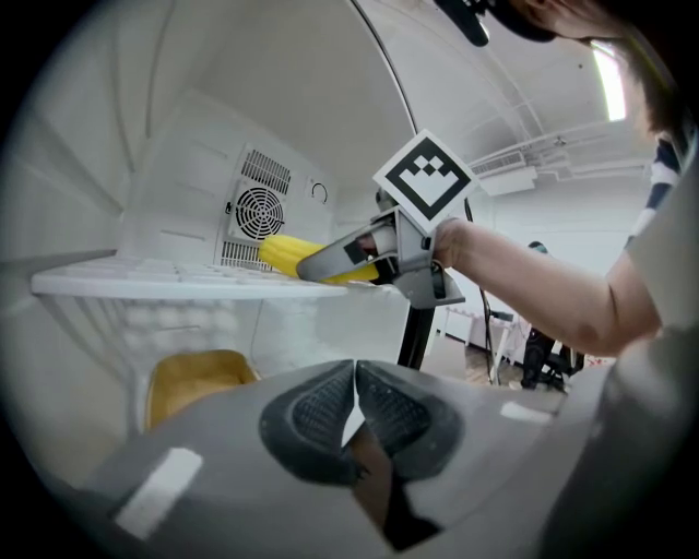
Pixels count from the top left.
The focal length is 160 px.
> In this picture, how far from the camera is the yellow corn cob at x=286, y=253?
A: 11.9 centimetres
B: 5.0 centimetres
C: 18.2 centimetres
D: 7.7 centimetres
C
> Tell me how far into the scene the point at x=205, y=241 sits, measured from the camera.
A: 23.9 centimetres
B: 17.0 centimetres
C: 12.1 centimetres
B
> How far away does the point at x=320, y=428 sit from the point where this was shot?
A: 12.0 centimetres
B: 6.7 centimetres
B
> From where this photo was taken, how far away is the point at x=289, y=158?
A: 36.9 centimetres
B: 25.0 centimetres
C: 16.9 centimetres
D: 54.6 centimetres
B
